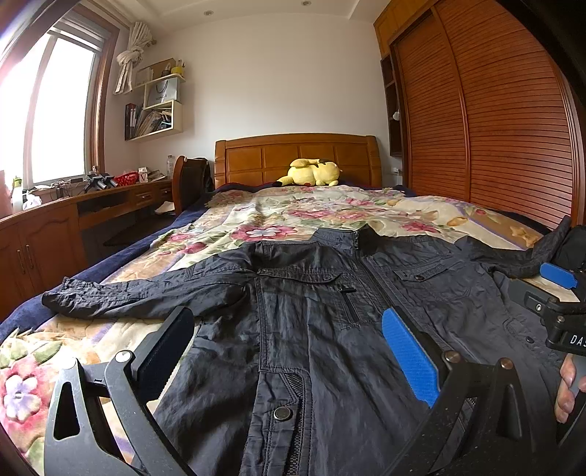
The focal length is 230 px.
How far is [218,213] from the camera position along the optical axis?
3.721 feet

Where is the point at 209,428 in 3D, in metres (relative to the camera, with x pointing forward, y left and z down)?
(0.131, 0.063, 0.144)

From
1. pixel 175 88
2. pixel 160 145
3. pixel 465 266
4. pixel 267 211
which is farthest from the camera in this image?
pixel 160 145

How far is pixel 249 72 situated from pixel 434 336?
2275mm

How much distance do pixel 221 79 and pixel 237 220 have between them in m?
1.64

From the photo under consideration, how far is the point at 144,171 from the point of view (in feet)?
4.89

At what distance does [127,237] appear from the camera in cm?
110.7

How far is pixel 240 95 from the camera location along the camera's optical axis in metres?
1.69

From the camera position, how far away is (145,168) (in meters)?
1.49

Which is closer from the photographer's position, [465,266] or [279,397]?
[279,397]

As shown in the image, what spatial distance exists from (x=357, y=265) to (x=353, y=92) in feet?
6.58

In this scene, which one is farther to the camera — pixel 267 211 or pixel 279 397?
pixel 267 211

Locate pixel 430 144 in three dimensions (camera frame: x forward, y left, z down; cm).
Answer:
(122.0, -97.0, -70.4)

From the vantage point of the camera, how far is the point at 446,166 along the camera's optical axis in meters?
1.10

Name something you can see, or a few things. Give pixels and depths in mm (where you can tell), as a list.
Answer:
- floral bedspread [311, 212]
- dark jacket [322, 311]: 302 mm

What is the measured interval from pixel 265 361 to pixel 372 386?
0.11 metres

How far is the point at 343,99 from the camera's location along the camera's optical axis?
1736mm

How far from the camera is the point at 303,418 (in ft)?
0.47
